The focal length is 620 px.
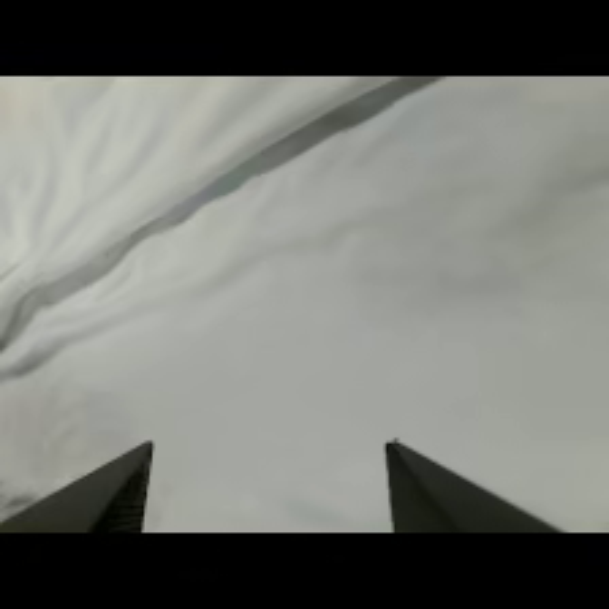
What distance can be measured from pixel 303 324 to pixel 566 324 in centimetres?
12.6

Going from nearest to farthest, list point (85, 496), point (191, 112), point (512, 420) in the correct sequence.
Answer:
point (85, 496) < point (512, 420) < point (191, 112)

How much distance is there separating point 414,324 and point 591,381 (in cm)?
7.2

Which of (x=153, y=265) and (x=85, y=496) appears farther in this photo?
(x=153, y=265)

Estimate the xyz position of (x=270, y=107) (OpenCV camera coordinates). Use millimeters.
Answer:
(3, -112, 302)

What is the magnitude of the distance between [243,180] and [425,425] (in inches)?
6.10

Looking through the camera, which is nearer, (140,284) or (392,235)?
(392,235)

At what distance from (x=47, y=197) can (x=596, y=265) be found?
1.282ft

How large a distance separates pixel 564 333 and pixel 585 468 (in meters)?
0.050

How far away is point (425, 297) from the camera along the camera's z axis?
0.857 ft

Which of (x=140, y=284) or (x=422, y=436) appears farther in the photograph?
(x=140, y=284)

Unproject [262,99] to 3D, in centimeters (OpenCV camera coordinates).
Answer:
(-0.1, -11.7, 30.5)

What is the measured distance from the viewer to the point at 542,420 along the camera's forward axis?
235 millimetres

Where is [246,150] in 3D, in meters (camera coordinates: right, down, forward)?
(-0.009, -0.096, 0.319)

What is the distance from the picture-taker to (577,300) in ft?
0.718

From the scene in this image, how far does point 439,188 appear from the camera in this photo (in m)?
0.249

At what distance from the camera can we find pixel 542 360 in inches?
9.08

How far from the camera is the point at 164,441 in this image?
422mm

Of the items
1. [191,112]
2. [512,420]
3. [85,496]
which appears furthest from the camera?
[191,112]

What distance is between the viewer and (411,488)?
0.563 ft

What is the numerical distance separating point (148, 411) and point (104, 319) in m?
0.076

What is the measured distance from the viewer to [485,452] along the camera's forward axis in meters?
0.254

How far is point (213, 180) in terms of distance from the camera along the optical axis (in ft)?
1.117
